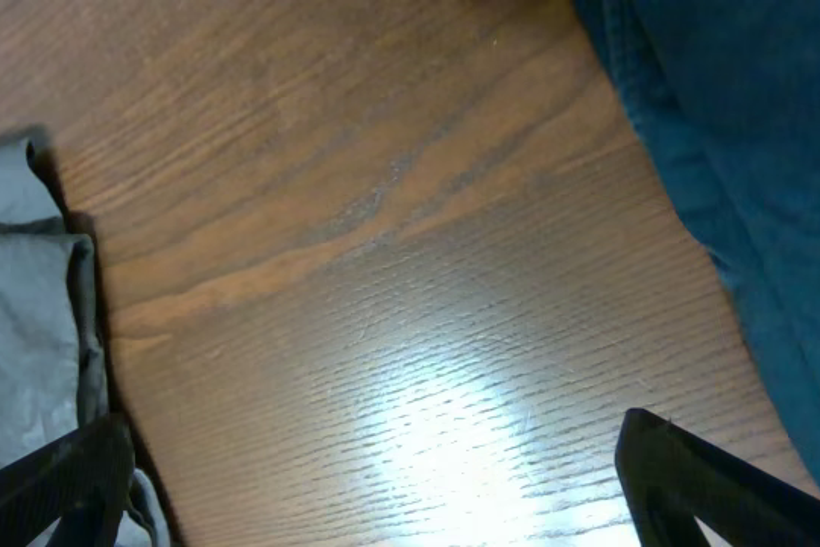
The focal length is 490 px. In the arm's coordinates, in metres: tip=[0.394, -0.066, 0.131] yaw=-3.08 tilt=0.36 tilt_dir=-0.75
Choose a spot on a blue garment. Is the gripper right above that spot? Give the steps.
Blue garment: at (734, 70)
Spot straight below the gripper: (448, 297)
Error right in the image: about 0.098 m
Error up in the image: about 0.091 m
Image right, in the arm's axes = (cos(yaw), sin(yaw)) = (cos(-3.08), sin(-3.08)) = (-0.998, -0.062)
Image up, in the arm's axes = (-sin(yaw), cos(yaw)) = (0.062, -0.998)
Move = error right * image right + error up * image up = 0.098 * (-0.998, -0.062) + 0.091 * (0.062, -0.998) = (-0.092, -0.097) m
Goal = tip + move = (0.394, -0.066) + (-0.092, -0.097) = (0.302, -0.163) m
Distance to move = sqrt((-0.092)^2 + (-0.097)^2) = 0.134 m
Lined up (within 0.02 m)? 0.134 >= 0.02, so no
